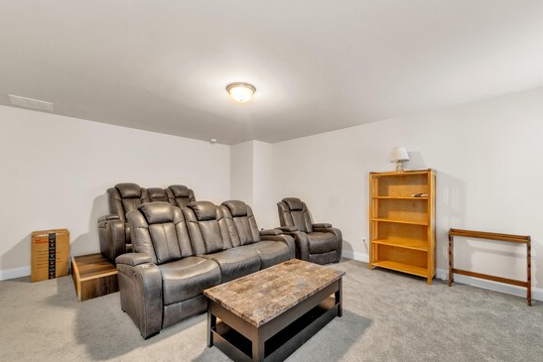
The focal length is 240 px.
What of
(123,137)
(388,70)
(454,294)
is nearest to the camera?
(388,70)

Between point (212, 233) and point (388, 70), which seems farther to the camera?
point (212, 233)

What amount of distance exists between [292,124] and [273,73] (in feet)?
6.20

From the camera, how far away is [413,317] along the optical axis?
93.0 inches

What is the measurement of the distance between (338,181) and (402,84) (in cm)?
223

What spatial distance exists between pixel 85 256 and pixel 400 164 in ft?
16.3

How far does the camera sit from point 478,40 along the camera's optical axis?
6.54 ft

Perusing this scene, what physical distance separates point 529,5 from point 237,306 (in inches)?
109

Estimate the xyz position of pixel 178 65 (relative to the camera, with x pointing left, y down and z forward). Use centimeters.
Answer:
(89, -109, 231)

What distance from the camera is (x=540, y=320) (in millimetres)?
2334

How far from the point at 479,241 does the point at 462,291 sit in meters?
0.71

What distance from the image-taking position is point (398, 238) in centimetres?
391

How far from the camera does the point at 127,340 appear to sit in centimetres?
194

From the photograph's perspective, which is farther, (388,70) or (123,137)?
(123,137)

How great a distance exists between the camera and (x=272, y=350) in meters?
1.69

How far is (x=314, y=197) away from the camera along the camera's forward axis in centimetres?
510

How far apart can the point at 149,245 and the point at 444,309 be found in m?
3.20

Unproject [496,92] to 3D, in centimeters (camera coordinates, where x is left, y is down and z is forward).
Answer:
(-275, -108, 304)

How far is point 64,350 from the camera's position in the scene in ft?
5.91

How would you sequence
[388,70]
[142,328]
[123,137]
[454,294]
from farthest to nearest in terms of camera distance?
1. [123,137]
2. [454,294]
3. [388,70]
4. [142,328]

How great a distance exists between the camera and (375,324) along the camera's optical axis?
7.32 ft

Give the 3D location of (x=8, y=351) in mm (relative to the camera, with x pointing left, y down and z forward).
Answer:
(2027, 1316, 1769)

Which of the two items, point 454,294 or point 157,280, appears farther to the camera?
point 454,294
